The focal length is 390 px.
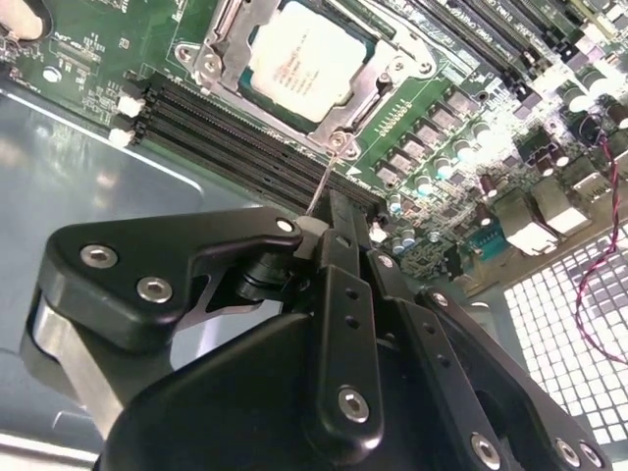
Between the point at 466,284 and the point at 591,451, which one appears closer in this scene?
the point at 591,451

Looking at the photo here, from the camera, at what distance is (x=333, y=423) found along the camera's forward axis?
0.060m

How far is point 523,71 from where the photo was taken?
6.51 inches

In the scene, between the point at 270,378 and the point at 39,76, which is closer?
the point at 270,378

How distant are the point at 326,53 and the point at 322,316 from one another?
0.125 m

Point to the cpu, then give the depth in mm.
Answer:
(306,60), 169 mm

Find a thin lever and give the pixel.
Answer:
(321, 184)

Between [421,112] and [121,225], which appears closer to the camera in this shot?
[121,225]

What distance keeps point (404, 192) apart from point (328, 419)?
185 millimetres

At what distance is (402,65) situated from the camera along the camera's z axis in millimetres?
171

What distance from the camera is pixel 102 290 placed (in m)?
0.067

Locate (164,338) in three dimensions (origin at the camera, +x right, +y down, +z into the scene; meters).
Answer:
(-0.027, 0.020, 0.072)

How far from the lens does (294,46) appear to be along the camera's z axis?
165 mm

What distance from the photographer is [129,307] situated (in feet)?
0.218

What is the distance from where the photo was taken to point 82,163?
192 millimetres

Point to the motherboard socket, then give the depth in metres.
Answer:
[218,52], 0.171 metres

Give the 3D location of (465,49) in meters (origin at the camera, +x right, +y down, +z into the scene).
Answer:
(0.067, -0.080, 0.168)

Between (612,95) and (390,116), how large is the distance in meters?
0.103

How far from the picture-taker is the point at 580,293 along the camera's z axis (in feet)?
0.548

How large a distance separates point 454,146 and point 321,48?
0.087 m
